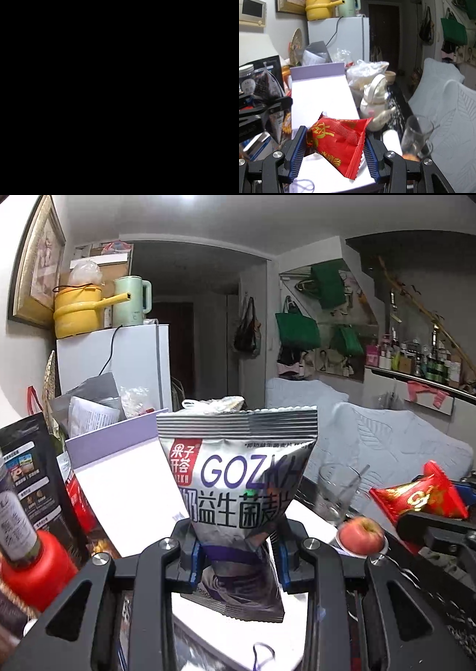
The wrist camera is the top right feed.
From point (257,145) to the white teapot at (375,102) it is 0.37 m.
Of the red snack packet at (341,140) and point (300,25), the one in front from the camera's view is the red snack packet at (341,140).
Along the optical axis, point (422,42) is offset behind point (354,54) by 1.10 m.
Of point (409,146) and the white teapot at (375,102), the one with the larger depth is the white teapot at (375,102).
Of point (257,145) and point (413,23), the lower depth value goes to point (257,145).
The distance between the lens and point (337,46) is 1.00 m.
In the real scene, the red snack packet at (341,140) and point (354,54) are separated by 1.02 m, point to point.
